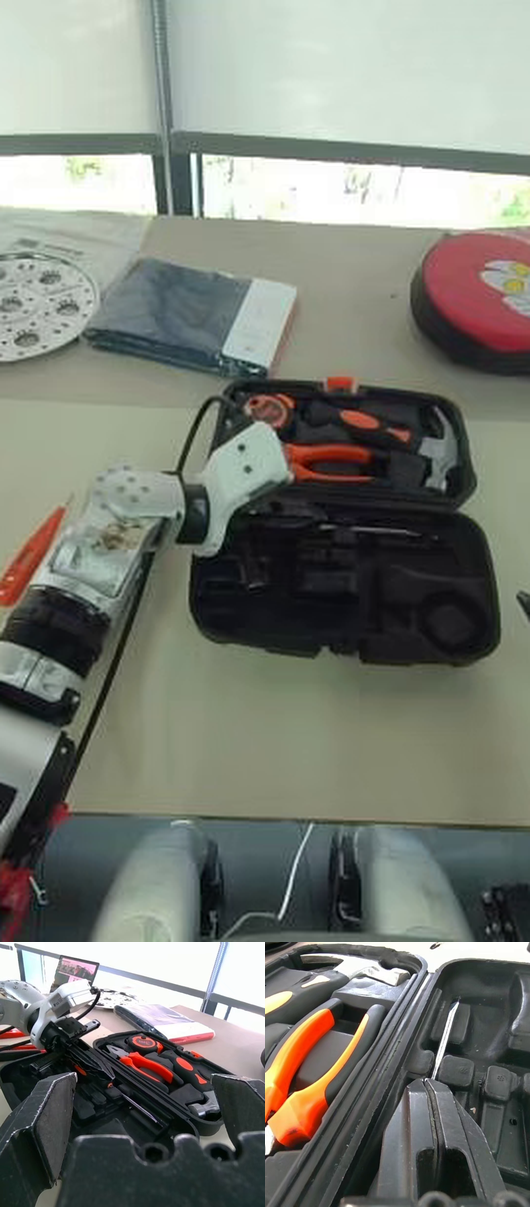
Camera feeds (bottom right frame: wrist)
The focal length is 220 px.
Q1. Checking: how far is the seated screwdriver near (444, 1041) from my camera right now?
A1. The seated screwdriver near (444, 1041) sits about 12.9 cm away.

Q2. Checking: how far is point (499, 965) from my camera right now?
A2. Point (499, 965) sits about 16.4 cm away.

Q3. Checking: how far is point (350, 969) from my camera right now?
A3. Point (350, 969) sits about 18.1 cm away.

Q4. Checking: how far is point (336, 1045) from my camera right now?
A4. Point (336, 1045) sits about 12.7 cm away.

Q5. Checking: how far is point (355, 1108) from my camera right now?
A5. Point (355, 1108) sits about 9.1 cm away.

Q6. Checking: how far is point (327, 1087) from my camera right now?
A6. Point (327, 1087) sits about 10.3 cm away.

